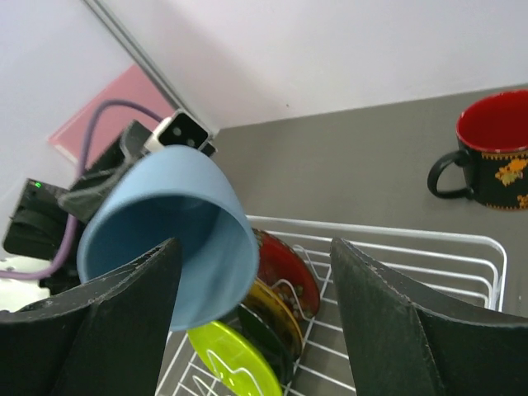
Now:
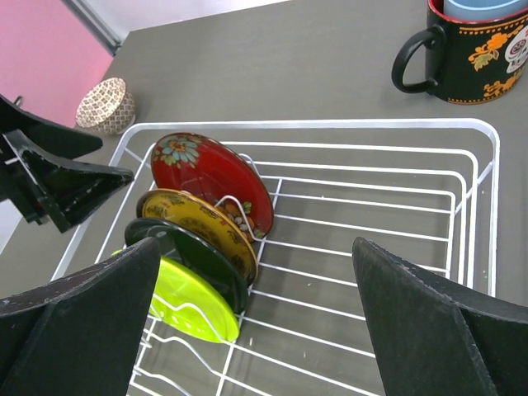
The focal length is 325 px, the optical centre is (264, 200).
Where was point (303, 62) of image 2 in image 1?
[358, 163]
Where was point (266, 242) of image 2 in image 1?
[314, 323]
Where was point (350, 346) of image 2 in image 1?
out of view
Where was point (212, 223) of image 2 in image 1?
[269, 303]
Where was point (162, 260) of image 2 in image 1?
[225, 328]
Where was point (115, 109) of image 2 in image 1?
hidden
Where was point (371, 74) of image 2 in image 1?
[417, 177]
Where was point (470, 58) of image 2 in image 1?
[497, 175]
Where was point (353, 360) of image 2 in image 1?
out of view
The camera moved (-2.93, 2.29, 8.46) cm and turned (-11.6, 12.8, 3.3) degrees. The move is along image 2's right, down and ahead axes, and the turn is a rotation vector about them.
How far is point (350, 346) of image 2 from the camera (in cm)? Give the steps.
In image 1: out of view, so can't triangulate
Estimated depth ≈ 31.5 cm
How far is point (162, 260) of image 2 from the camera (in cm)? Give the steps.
In image 1: (225, 328)
Lens distortion: small
Without the rotation = (225, 328) rotated by (11.6, -12.8, -3.3) degrees = (158, 265)
Parallax in y = 265 - 260 = 5 px, too small to triangulate
Estimated depth ≈ 27.2 cm
